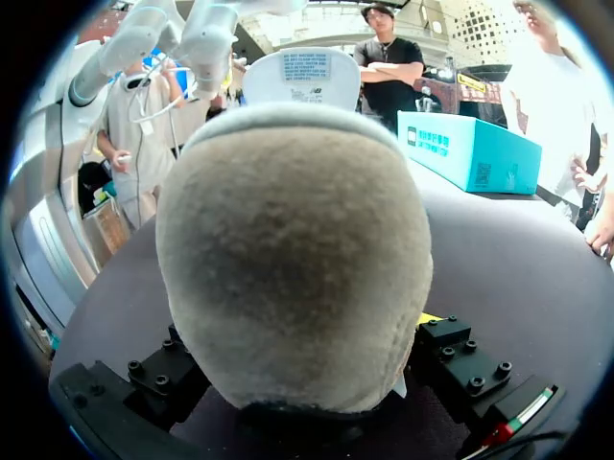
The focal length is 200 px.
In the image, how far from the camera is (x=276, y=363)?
41 mm

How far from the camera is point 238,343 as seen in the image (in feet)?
0.133

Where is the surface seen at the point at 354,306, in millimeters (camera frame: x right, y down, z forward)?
(8, 16, 42)

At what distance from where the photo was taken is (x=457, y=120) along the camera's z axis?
27.0 centimetres

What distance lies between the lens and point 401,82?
88.9 centimetres

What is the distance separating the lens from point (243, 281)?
0.040 metres

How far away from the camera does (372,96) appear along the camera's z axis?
1029 mm

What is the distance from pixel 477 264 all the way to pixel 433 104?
528.4 cm

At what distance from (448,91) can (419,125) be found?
20.237ft

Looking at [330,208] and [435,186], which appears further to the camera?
[435,186]

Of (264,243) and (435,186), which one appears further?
(435,186)

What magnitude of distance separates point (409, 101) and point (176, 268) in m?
1.339

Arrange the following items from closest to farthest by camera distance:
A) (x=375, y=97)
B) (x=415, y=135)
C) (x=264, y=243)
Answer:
(x=264, y=243) < (x=415, y=135) < (x=375, y=97)

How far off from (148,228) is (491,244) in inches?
21.25

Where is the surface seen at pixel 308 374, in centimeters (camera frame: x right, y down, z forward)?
(-0.3, 3.5, 4.2)

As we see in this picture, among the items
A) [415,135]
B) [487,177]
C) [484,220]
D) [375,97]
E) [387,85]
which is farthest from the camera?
[375,97]

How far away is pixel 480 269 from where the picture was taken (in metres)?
0.146

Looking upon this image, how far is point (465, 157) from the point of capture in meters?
0.280

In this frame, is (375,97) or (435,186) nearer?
(435,186)

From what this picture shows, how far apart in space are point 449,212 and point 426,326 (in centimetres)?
22.9

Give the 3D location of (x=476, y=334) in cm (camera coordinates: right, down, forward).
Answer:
(10.8, 6.9, 9.6)

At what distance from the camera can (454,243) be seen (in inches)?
7.20

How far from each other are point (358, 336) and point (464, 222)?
0.252 metres
